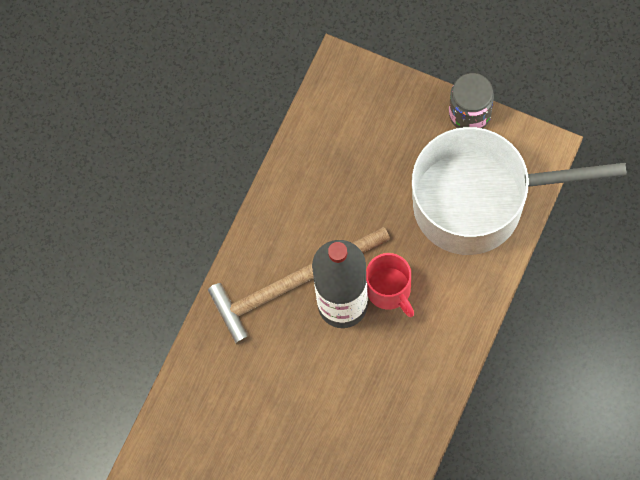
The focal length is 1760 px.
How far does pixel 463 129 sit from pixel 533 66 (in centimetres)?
94.4

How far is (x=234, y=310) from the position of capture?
3.073 m

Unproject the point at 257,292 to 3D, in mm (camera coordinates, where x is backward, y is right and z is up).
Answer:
(-3084, -109, -92)

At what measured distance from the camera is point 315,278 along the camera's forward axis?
2.872 m

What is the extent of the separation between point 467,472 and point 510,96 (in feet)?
2.802

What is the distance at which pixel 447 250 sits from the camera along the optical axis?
3.114 meters

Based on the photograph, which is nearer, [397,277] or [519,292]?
[397,277]

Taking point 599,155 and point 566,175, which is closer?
point 566,175

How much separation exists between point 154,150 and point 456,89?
1035 mm

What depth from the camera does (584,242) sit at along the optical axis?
12.559ft

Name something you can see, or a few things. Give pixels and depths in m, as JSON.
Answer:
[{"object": "bottle", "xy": [340, 283], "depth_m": 2.848}, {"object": "mug", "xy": [389, 282], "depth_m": 3.100}]

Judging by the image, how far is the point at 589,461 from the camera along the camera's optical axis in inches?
144.92

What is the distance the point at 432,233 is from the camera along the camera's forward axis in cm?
307.3

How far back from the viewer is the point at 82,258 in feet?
12.665

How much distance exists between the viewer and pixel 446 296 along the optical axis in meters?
3.093

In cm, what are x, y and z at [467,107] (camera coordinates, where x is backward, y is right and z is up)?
(-308.6, 25.8, 23.2)

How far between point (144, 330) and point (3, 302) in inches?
12.49
